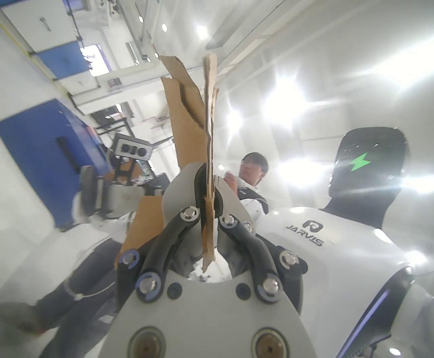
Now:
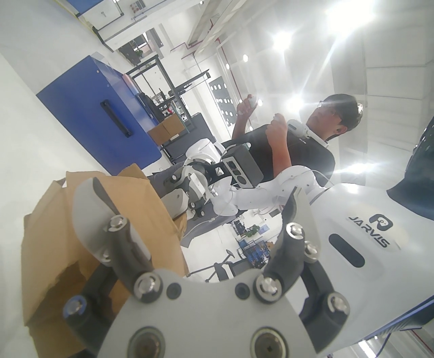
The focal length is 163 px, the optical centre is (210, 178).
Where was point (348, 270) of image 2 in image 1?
hidden
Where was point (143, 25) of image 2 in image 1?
[117, 98]
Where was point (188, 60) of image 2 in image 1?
[156, 130]
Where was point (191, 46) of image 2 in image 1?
[160, 120]
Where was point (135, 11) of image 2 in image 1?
[111, 85]
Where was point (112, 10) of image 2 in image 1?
[89, 81]
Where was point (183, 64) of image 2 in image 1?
[152, 133]
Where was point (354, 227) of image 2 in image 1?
[292, 234]
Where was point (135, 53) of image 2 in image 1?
[107, 120]
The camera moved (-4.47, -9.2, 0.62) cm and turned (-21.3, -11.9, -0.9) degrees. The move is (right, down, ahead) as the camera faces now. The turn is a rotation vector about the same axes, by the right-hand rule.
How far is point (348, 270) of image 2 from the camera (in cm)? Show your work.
In image 1: hidden, so can't triangulate
Depth: about 27.5 cm
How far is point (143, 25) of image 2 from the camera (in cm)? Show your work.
In image 1: (117, 98)
Lens distortion: too large to triangulate
Depth: about 464.5 cm
